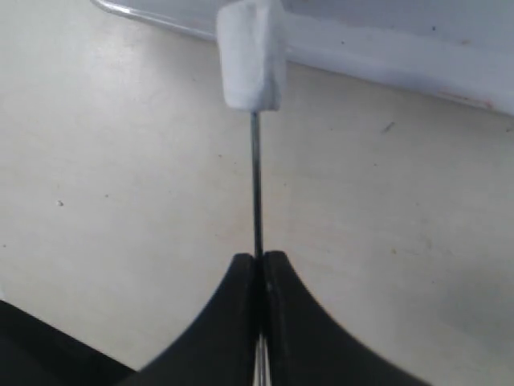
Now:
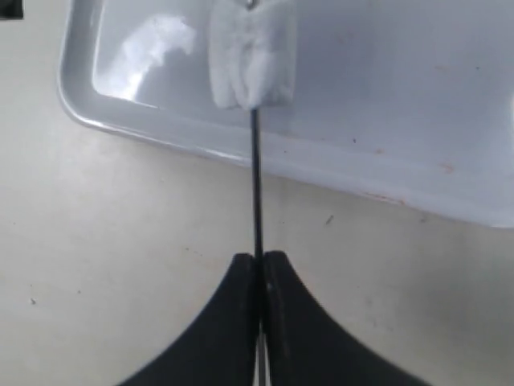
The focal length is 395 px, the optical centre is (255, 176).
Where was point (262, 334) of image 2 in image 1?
on the gripper
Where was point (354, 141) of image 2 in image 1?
[433, 25]
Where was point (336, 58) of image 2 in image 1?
out of view
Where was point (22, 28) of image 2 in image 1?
out of view
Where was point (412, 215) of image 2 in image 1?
[497, 122]
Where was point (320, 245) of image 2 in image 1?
[375, 156]
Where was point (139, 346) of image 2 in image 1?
[168, 254]
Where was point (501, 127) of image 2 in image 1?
out of view
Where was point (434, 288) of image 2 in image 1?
[513, 210]
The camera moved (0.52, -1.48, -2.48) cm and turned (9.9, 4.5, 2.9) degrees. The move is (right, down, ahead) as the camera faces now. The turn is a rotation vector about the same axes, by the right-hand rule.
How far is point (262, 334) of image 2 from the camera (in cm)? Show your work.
Match in image 1: it moves with the camera, so can't triangulate
Depth ≈ 10.8 cm
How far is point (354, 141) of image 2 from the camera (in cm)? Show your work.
Match in image 1: (433, 25)
Lens distortion: small
Without the rotation = (433, 25) rotated by (-9.9, -4.5, -2.9) degrees = (384, 95)
Disparity in y = 95 - 141 = -46 px
Pixels from centre = 95 - 176 = -81 px
Depth = (focal length * move down - pixels from centre * move ahead) / disparity = (395 * (-1.48) - (-81) * (-2.48)) / (-46) = (-584.6 - 200.88) / (-46) = -785.48 / (-46) = 17.1 cm
